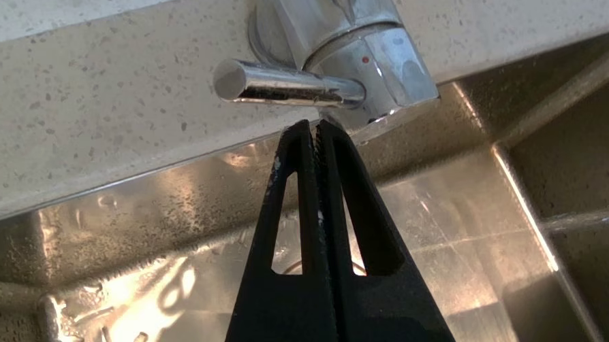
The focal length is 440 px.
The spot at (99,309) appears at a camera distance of 41 cm.
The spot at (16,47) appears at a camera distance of 24 cm.
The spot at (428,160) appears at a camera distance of 48 cm.
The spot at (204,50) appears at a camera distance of 26 cm.
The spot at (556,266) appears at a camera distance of 48 cm.
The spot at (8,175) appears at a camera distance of 23 cm.
